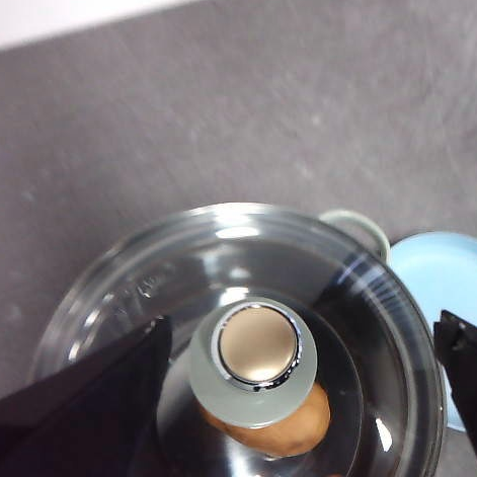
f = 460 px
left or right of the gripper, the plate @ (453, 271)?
Right!
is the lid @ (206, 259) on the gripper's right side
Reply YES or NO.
NO
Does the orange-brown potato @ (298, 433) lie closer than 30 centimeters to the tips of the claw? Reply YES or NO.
YES
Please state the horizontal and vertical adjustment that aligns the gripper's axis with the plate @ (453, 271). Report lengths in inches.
Shift 6.4 inches right and 5.6 inches down.
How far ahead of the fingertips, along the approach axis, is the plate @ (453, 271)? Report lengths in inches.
13.5 inches in the pointing direction.
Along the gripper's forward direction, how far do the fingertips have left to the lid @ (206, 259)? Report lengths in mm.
195 millimeters more.
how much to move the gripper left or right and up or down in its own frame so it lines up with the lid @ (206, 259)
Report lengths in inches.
It's 2.8 inches left and 2.5 inches down.
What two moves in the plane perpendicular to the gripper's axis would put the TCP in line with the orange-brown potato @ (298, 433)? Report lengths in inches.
Go 0.1 inches left and 6.1 inches down.
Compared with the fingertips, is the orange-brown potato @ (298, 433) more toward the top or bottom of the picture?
The orange-brown potato @ (298, 433) is closer to the bottom edge than the fingertips.
